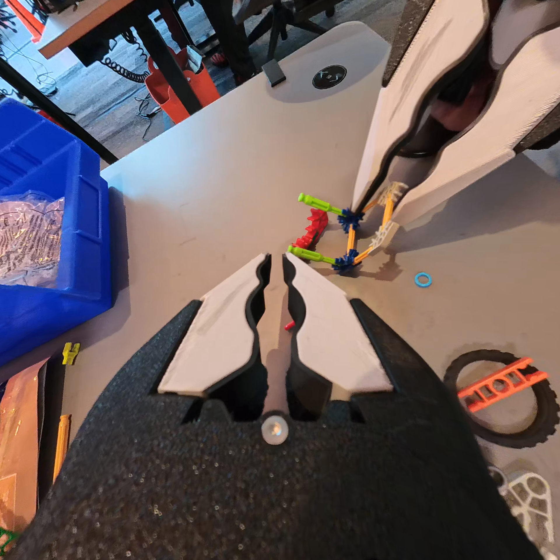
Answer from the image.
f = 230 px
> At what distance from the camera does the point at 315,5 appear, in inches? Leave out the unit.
8.3
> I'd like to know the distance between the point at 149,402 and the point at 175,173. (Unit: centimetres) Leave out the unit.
27.8
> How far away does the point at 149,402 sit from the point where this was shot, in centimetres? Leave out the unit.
6.0
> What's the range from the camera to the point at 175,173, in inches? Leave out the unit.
10.8
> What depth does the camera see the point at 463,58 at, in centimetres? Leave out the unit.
10.2
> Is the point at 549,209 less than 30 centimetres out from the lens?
Yes
